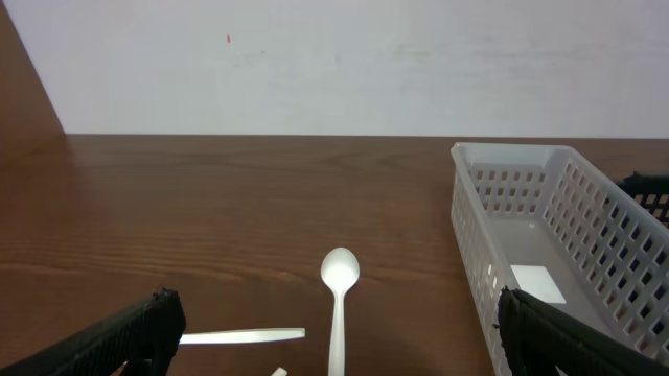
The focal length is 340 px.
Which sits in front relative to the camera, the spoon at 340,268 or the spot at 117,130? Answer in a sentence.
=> The spoon at 340,268 is closer.
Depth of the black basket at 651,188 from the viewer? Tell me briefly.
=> 310 mm.
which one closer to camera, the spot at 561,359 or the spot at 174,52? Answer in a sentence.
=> The spot at 561,359 is closest.
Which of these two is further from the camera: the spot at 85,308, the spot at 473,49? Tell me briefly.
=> Probably the spot at 473,49.
